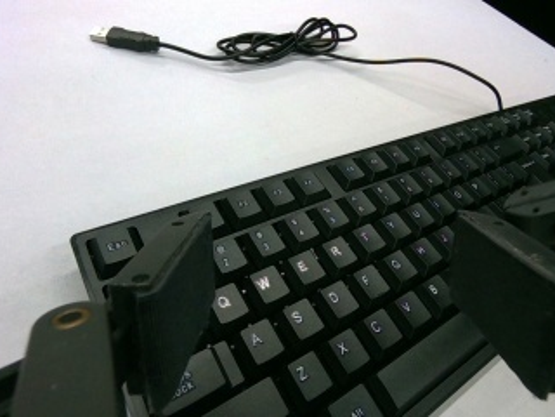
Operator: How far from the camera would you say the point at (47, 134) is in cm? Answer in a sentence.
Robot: The point at (47, 134) appears at a camera distance of 21.1 cm.
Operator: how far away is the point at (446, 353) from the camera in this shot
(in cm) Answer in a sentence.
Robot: The distance from the camera to the point at (446, 353) is 15.3 cm.
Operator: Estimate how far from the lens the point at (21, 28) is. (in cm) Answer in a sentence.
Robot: In this image, the depth of the point at (21, 28) is roughly 26.8 cm.
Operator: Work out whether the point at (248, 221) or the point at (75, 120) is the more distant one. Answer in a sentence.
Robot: Of the point at (248, 221) and the point at (75, 120), the one with the larger depth is the point at (75, 120).
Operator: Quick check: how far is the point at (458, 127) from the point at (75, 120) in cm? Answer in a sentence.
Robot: The direct distance between the point at (458, 127) and the point at (75, 120) works out to 24.8 cm.
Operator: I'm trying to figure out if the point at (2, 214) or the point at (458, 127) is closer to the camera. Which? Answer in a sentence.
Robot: Of the point at (458, 127) and the point at (2, 214), the one nearer the lens is the point at (2, 214).
